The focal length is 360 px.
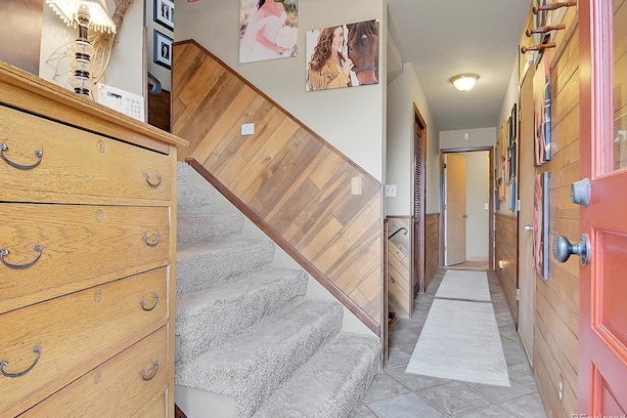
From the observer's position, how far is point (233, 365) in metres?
1.46

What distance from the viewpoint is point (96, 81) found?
56.4 inches

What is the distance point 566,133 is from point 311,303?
5.57 ft

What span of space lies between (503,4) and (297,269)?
2.37 m

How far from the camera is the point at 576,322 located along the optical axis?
135 centimetres

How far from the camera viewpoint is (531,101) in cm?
238

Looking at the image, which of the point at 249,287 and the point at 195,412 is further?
the point at 249,287

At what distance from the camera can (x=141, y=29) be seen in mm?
1693

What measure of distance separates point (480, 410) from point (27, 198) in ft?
7.04

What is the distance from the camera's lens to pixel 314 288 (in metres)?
2.50

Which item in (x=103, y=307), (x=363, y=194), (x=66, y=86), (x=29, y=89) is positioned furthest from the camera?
(x=363, y=194)

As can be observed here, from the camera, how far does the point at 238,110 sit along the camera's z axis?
274 centimetres

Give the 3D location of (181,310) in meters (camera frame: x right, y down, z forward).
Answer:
(-0.56, 0.44, 1.53)

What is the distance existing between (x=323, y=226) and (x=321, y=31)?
4.46ft

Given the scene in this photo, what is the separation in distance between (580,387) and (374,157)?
1739 mm

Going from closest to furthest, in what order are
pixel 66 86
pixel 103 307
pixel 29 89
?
pixel 29 89 < pixel 103 307 < pixel 66 86

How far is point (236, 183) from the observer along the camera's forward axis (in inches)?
107

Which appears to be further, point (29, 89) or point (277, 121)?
point (277, 121)

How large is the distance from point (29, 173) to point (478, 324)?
3455 mm

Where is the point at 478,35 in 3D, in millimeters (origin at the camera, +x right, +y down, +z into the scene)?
(1373, -1446, 3006)

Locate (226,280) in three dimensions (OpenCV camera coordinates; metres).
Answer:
(-0.52, 0.42, 2.13)

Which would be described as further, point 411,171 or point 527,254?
point 411,171

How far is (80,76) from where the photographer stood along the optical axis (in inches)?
45.1
